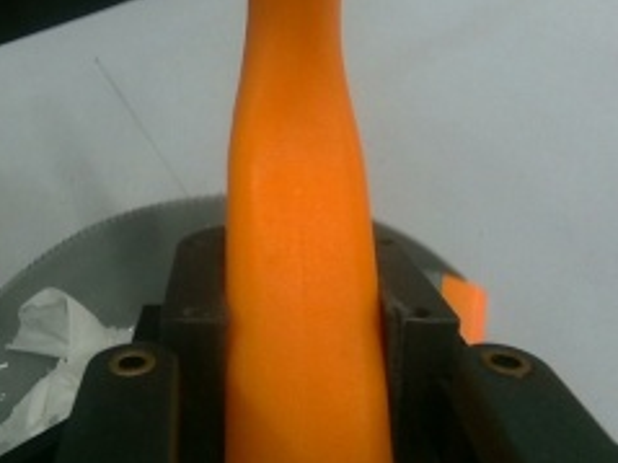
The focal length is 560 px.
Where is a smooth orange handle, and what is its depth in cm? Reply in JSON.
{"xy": [309, 441], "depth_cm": 7.2}
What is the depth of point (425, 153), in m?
0.25
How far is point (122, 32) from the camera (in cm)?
34.4
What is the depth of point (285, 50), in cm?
9.4
